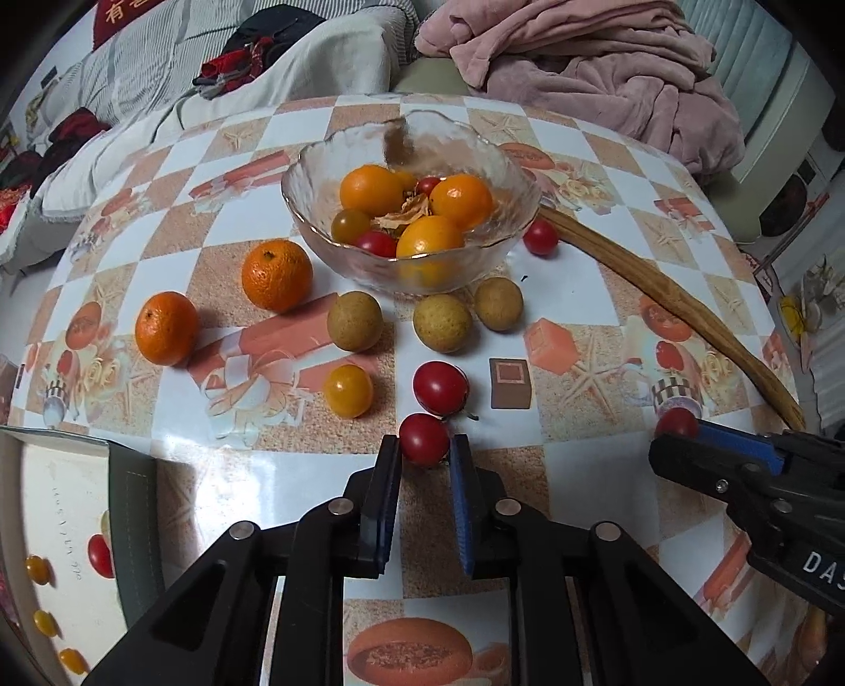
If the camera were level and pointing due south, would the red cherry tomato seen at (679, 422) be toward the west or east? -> west
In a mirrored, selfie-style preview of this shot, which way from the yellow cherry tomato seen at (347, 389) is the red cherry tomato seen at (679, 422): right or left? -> left
